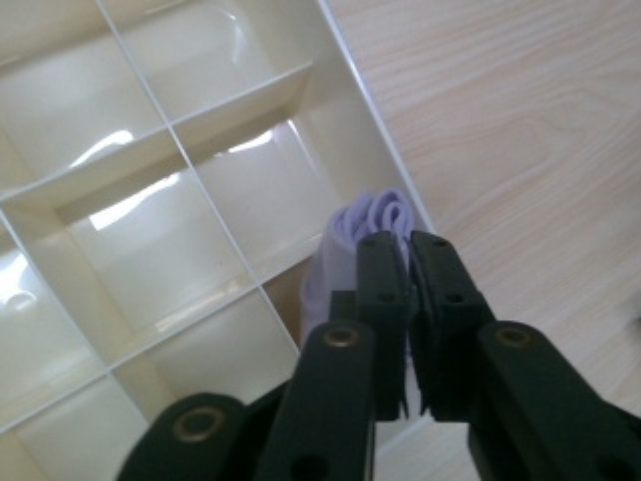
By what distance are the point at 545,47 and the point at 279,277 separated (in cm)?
20.4

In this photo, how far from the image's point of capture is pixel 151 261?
0.20 metres

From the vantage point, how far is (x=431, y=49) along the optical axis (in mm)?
228

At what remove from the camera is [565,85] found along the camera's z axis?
0.25 metres

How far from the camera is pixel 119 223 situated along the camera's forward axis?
19.4 centimetres

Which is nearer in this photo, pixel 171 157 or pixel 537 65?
pixel 171 157

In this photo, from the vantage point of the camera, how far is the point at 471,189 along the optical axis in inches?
9.25

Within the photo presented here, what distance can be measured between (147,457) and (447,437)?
220mm

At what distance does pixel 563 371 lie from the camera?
0.06 metres

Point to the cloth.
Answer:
(381,213)

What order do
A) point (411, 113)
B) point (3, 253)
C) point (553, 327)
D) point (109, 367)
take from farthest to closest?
point (553, 327) → point (411, 113) → point (3, 253) → point (109, 367)

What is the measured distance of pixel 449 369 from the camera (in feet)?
0.26

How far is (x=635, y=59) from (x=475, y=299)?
0.929ft

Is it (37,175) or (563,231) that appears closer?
(37,175)

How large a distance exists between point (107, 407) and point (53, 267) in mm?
73

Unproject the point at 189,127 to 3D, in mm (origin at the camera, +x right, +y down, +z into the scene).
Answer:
(-48, -42, 167)

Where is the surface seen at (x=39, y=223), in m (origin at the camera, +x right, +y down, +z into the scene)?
(-0.101, -0.006, 0.167)

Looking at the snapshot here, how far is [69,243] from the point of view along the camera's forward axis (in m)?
0.18
